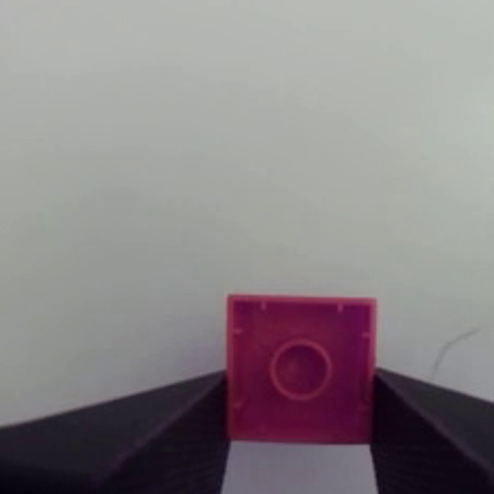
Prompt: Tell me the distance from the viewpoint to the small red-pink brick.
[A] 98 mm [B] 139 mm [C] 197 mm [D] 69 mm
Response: A

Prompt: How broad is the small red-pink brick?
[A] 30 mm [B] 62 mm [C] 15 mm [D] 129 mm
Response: A

